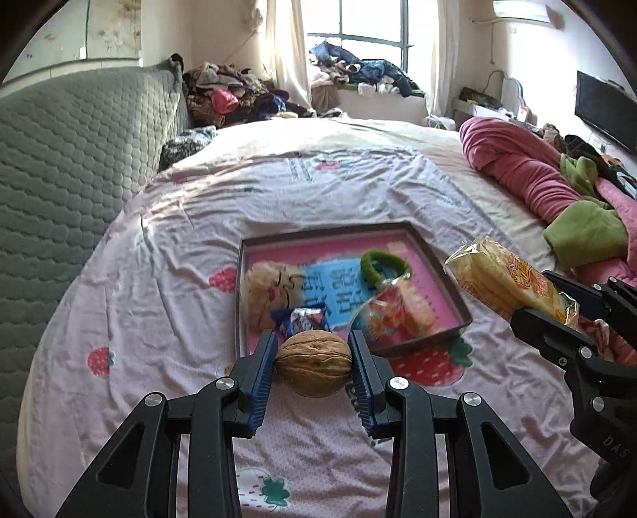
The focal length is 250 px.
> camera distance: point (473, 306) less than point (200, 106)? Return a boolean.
true
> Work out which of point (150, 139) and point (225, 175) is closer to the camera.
point (225, 175)
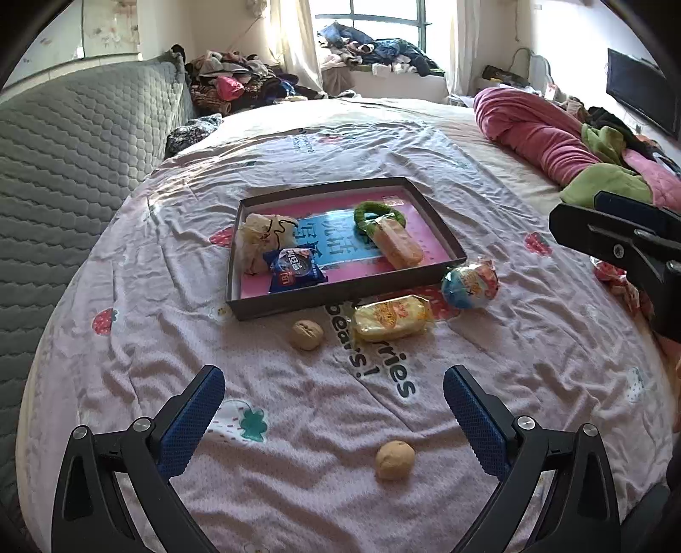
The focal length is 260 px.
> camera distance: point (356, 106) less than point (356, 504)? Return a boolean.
false
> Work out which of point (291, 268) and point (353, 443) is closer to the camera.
point (353, 443)
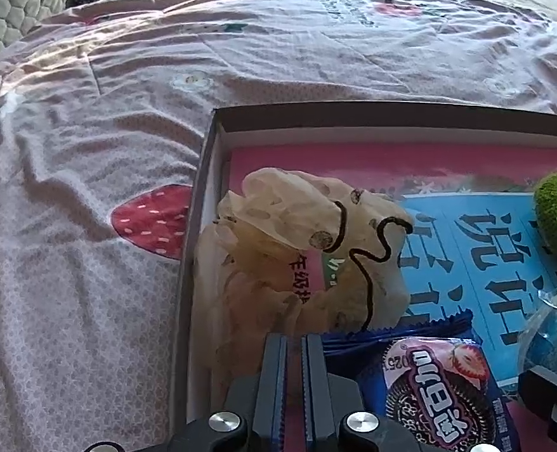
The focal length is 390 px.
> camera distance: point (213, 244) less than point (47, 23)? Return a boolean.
true
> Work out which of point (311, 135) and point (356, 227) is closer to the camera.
point (356, 227)
